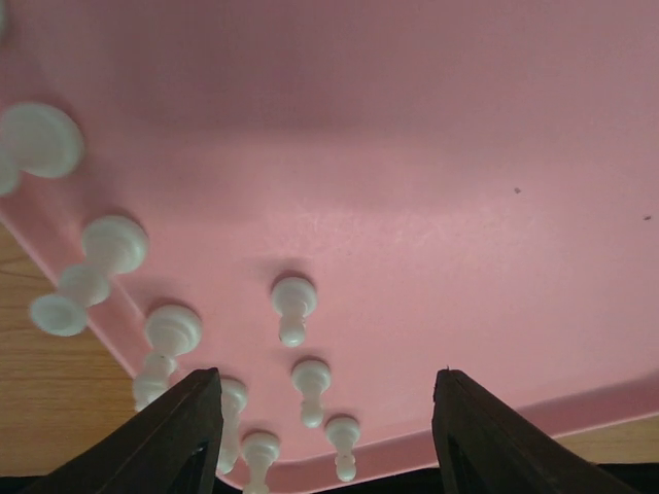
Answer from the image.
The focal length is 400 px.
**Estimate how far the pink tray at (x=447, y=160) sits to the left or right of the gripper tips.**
Approximately 1.4 in to the right.

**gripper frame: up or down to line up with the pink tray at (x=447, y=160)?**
You'd move up.

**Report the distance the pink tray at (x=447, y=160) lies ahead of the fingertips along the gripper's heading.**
Roughly 1.9 in ahead of the tips.

